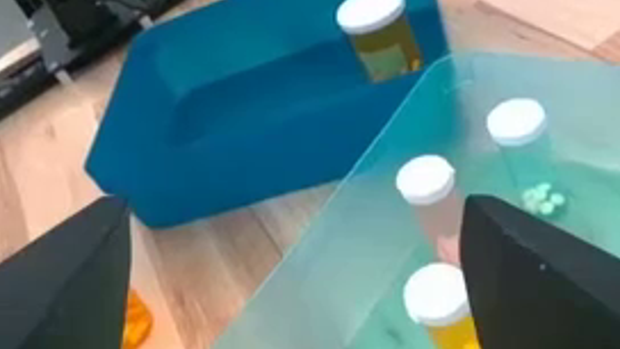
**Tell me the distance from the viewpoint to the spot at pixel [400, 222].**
Approximately 0.41m

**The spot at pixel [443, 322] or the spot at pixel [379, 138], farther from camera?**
The spot at pixel [379, 138]

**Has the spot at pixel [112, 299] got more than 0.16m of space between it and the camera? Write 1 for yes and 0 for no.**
0

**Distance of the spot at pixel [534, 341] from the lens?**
Approximately 0.09m

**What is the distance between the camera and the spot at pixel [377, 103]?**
Approximately 0.44m

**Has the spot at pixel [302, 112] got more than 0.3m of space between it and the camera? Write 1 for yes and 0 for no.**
1

